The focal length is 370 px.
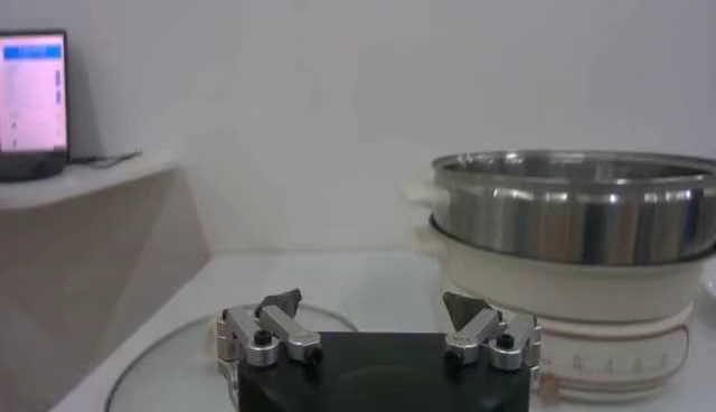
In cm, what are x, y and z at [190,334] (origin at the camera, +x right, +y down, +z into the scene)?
(-24.2, 18.1, 52.4)

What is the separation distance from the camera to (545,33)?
0.671 m

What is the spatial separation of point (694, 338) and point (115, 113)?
101.8 cm

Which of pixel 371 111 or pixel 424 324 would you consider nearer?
pixel 424 324

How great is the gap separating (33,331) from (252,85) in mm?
788

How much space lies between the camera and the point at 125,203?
2.565 ft

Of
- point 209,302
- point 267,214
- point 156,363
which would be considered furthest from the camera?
point 267,214

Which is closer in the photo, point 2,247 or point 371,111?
point 371,111

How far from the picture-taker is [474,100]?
70.7 cm

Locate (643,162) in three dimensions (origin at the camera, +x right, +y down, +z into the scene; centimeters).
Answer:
(36.2, -5.7, 46.4)

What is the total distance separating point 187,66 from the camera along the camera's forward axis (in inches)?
28.19

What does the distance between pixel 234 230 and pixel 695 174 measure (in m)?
0.750

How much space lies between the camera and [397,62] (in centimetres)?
69.8

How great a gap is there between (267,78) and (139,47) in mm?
259

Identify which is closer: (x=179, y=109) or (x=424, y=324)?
(x=424, y=324)

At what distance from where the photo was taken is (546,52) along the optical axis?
2.226ft

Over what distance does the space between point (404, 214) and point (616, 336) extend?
46.9 cm

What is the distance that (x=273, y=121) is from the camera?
0.734 metres

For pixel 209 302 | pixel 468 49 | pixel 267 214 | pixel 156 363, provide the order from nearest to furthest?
pixel 156 363
pixel 209 302
pixel 468 49
pixel 267 214

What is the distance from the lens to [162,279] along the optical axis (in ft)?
2.695

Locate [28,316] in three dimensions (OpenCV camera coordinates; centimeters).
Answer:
(-77.5, 25.4, 85.3)

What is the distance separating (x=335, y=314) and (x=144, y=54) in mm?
620

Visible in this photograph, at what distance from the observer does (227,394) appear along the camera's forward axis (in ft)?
1.329
